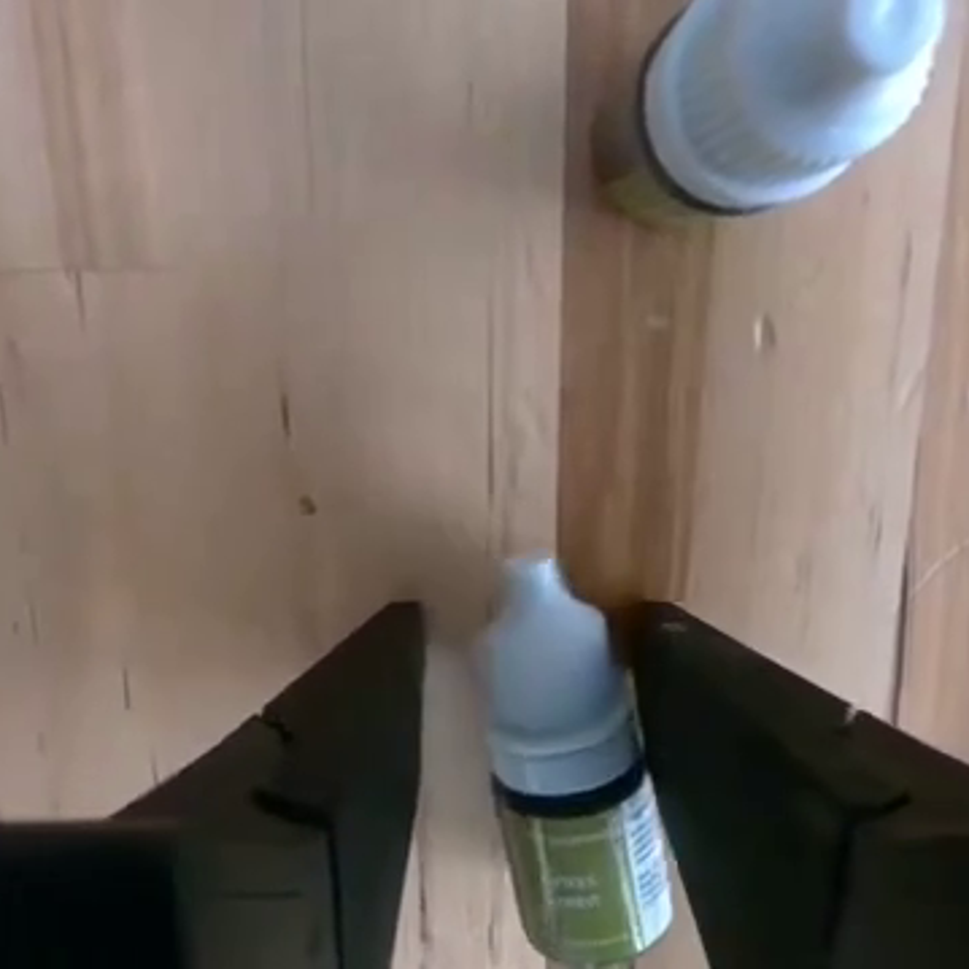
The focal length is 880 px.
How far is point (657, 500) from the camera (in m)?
0.10
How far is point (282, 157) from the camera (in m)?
0.09
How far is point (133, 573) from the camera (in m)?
0.10
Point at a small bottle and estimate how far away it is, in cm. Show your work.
Position in the image: (581, 821)
Edges: (496, 778), (638, 747)
Apparent size = √((638 − 496)² + (778 − 747)²) = 145 px
True size ≈ 1.6 cm
Distance = focal length × true size ÷ apparent size = 880 × 1.6 ÷ 145 = 9.7 cm
